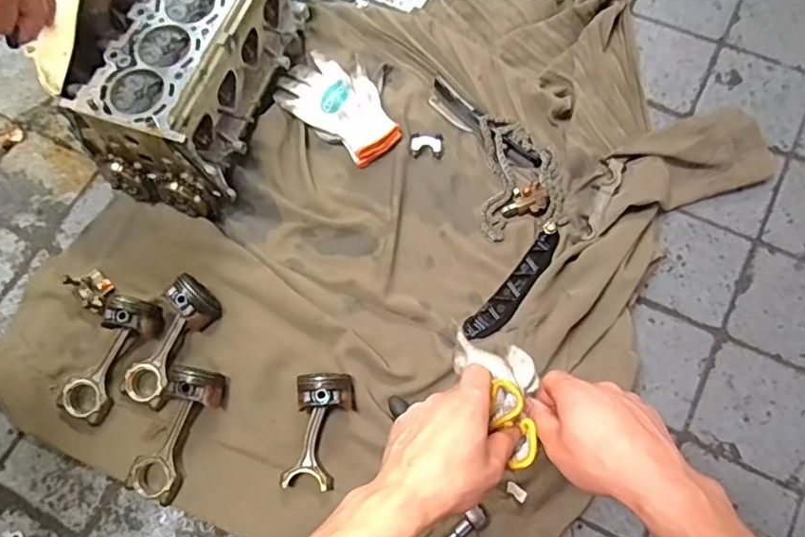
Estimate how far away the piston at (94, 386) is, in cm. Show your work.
Edges: (142, 300), (79, 422)
Actual size ≈ 18.6 cm
Apparent size = sqrt((142 - 79)^2 + (422 - 300)^2) = 137 px
Focal length ≈ 550 px
Distance = focal length * actual size / apparent size = 550 * 18.6 / 137 = 74.7 cm
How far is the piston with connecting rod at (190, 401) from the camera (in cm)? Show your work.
Edges: (205, 369), (151, 500)
Actual size ≈ 18.4 cm
Apparent size = sqrt((205 - 151)^2 + (500 - 369)^2) = 142 px
Distance = focal length * actual size / apparent size = 550 * 18.4 / 142 = 71.3 cm
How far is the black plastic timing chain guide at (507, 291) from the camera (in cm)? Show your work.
Edges: (559, 233), (470, 340)
Actual size ≈ 19.6 cm
Apparent size = sqrt((559 - 470)^2 + (340 - 233)^2) = 139 px
Distance = focal length * actual size / apparent size = 550 * 19.6 / 139 = 77.6 cm
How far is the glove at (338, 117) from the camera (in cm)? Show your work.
Edges: (293, 67), (395, 146)
Actual size ≈ 20.1 cm
Apparent size = sqrt((395 - 293)^2 + (146 - 67)^2) = 129 px
Distance = focal length * actual size / apparent size = 550 * 20.1 / 129 = 85.7 cm
